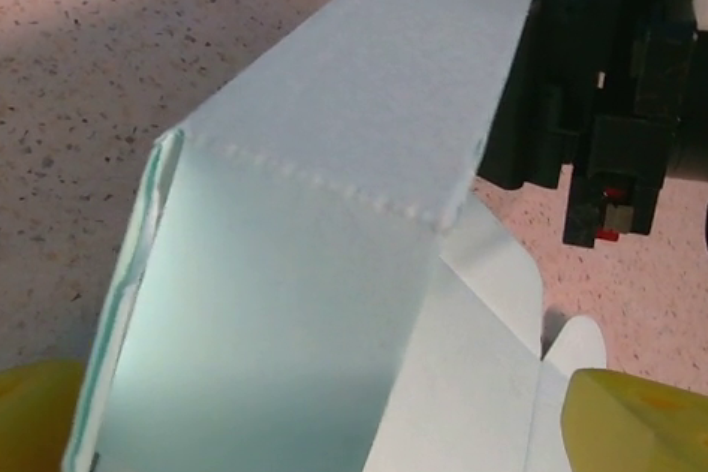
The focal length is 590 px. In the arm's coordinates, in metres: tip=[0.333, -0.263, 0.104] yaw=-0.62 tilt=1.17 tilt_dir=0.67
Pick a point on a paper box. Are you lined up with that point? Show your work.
Paper box: pixel (261, 400)
Going straight down, the gripper lands at: (139, 470)
Offset right in the picture: about -0.021 m (measured parallel to the ground, though from here the point appears right of the landing spot)
Offset up in the picture: about -0.007 m (measured parallel to the ground, though from here the point appears above the landing spot)
Picture right, in the arm's axes = (cos(yaw), sin(yaw)) = (cos(-0.62), sin(-0.62)) = (0.814, -0.581)
Picture up, in the arm's axes = (-sin(yaw), cos(yaw)) = (0.581, 0.814)
Move = offset right * picture right + offset up * picture up = -0.021 * (0.814, -0.581) + (-0.007) * (0.581, 0.814) = (-0.021, 0.007) m
Target = tip + move = (0.333, -0.263) + (-0.021, 0.007) = (0.312, -0.256) m
Length of the move = sqrt((-0.021)^2 + 0.007^2) = 0.022 m
Lined up (within 0.02 m)? 0.022 >= 0.02, so no
